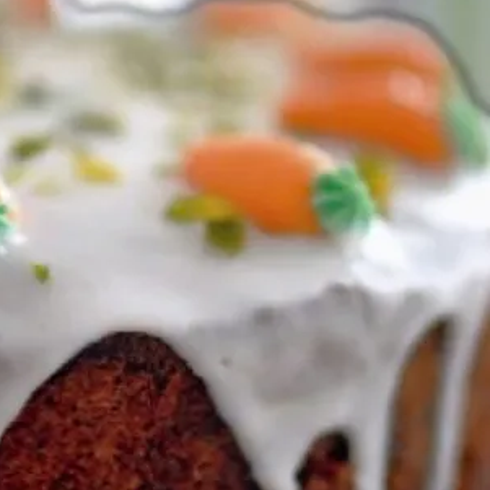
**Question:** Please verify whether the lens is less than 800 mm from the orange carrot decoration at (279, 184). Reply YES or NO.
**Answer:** YES

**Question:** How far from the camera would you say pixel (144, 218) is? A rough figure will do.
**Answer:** ~351 mm

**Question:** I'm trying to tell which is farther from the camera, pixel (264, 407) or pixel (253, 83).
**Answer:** pixel (253, 83)

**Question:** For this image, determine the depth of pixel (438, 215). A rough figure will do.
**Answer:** ~364 mm

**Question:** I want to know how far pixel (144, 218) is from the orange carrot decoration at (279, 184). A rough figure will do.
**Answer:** ~17 mm

